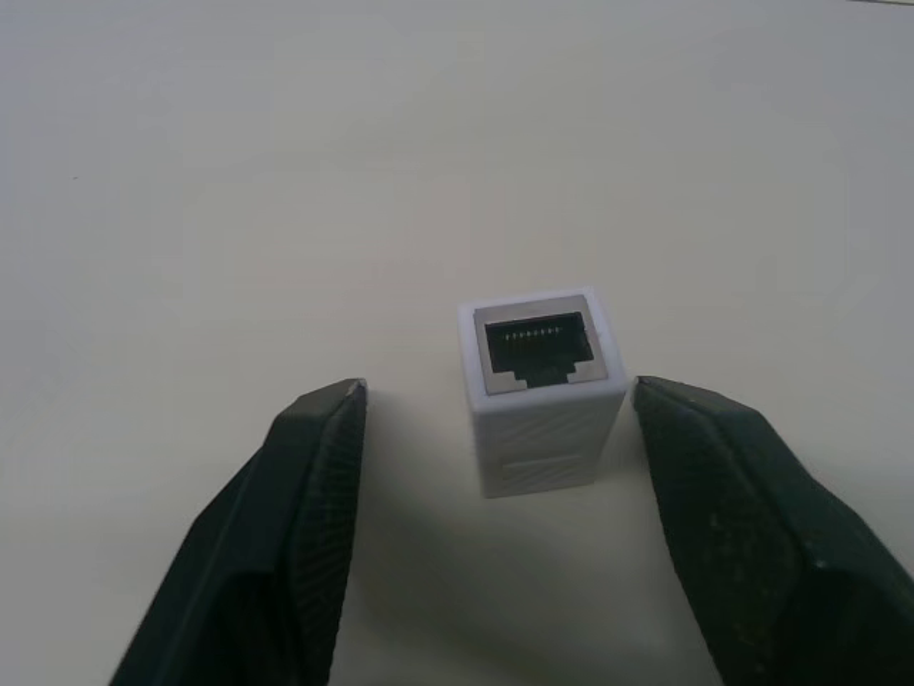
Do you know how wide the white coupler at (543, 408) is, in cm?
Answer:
I'd put it at 2.2 cm.
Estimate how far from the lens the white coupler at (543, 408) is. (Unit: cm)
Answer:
Approximately 8.1 cm.
